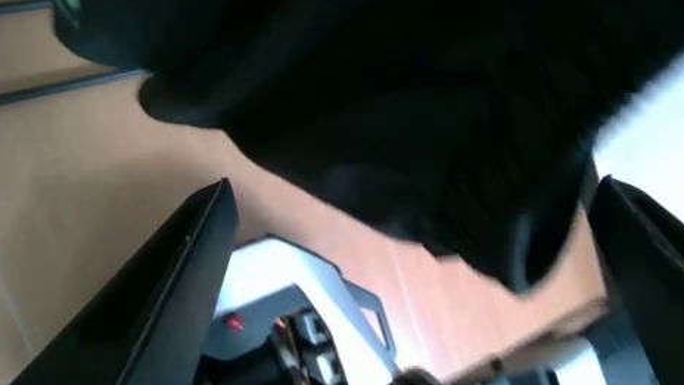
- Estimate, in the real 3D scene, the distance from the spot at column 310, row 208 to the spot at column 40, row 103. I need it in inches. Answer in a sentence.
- From the spot at column 310, row 208 to the spot at column 40, row 103 it is 23.9 in.
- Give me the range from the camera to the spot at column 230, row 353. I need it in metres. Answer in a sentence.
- In camera coordinates, the spot at column 230, row 353 has a depth of 0.895 m.
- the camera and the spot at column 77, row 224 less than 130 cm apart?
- yes
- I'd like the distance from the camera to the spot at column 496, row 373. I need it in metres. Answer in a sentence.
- The z-distance from the camera to the spot at column 496, row 373 is 0.383 m.
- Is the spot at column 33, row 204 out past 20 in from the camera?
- yes
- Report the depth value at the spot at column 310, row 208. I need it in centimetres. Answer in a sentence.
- The estimated depth of the spot at column 310, row 208 from the camera is 124.8 cm.
